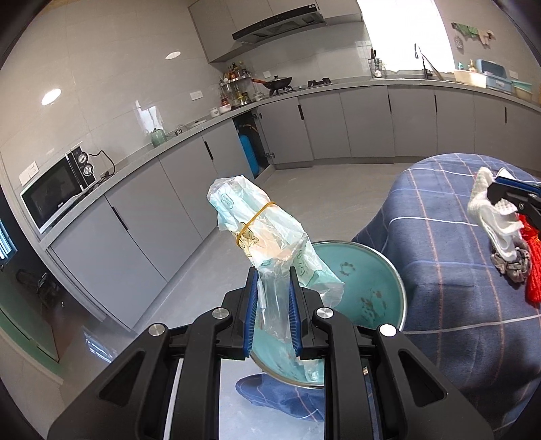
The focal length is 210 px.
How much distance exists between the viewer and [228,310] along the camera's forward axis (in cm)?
7.8

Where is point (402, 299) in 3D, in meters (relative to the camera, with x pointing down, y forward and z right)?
(0.093, 0.203, 0.159)

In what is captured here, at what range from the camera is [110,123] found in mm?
1138

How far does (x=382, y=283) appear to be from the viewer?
0.27 m

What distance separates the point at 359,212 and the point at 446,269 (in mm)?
1190

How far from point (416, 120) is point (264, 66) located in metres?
1.80

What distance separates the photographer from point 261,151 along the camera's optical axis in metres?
2.23

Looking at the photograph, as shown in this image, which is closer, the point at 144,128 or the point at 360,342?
the point at 360,342

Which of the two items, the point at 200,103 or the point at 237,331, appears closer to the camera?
the point at 237,331

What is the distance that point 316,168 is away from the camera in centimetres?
201.9

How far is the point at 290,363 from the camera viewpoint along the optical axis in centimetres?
32.7

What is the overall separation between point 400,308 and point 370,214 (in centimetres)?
118.0

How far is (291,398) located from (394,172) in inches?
70.70

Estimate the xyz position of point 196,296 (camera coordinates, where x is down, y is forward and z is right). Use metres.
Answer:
(0.432, 1.112, -0.434)

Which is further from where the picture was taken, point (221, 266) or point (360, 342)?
point (221, 266)

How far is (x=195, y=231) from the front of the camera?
134.4cm

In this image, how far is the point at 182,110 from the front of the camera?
1734 millimetres
